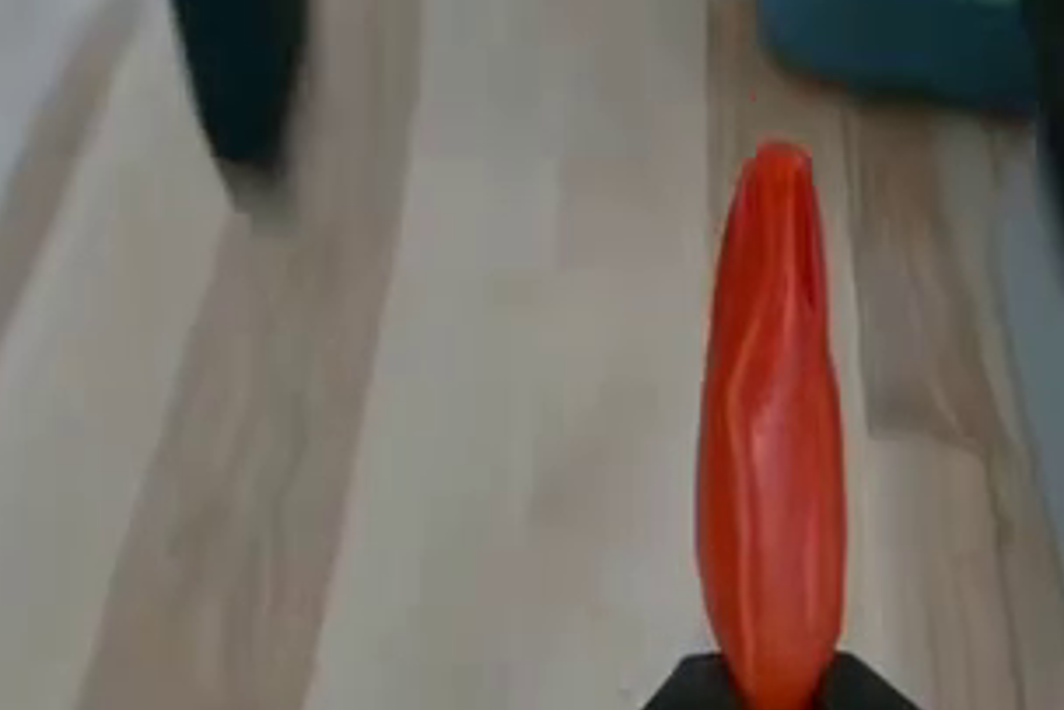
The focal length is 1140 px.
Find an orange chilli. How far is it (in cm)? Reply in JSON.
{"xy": [771, 456], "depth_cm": 9.9}
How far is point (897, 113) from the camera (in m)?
0.375
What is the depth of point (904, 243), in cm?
34.4
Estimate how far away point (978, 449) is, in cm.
30.7
